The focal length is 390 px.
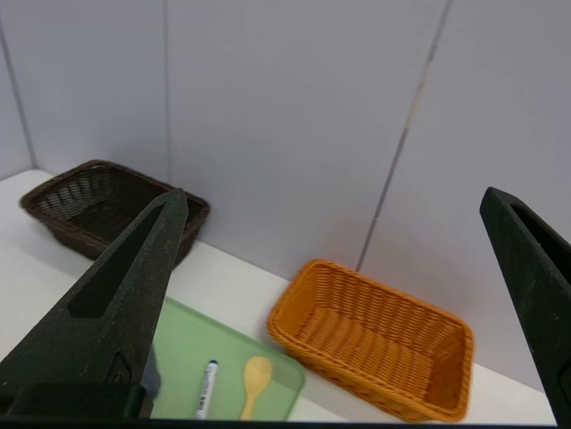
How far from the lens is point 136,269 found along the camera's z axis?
86 millimetres

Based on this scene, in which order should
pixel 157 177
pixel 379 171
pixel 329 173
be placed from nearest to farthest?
pixel 379 171, pixel 329 173, pixel 157 177

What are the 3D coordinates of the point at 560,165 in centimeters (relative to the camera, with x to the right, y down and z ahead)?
(33.0, -5.8, 44.8)

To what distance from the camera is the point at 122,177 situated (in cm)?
79.5

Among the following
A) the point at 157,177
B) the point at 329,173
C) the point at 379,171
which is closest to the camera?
the point at 379,171

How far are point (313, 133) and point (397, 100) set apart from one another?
0.435 ft

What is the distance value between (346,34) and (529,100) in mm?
231

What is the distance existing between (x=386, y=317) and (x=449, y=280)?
123mm

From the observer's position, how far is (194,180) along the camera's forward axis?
2.416ft

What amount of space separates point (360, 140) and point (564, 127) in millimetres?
243

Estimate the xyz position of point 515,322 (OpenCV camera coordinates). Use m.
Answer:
(0.359, 0.168, 0.583)

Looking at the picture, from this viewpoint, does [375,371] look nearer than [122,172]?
Yes

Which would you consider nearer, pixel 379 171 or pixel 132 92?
pixel 379 171

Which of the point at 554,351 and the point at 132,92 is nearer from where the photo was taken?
the point at 554,351

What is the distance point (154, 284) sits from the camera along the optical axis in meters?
0.095

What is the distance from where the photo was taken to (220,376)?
56.3 centimetres

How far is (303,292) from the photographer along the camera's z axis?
0.644 m

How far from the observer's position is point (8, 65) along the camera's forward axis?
806 millimetres

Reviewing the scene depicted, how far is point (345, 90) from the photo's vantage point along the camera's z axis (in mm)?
520

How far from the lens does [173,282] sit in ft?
2.300

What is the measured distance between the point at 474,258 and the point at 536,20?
317 mm

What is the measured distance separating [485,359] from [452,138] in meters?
0.398

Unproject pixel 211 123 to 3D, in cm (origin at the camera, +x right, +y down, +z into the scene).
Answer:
(-12.3, -15.2, 65.0)
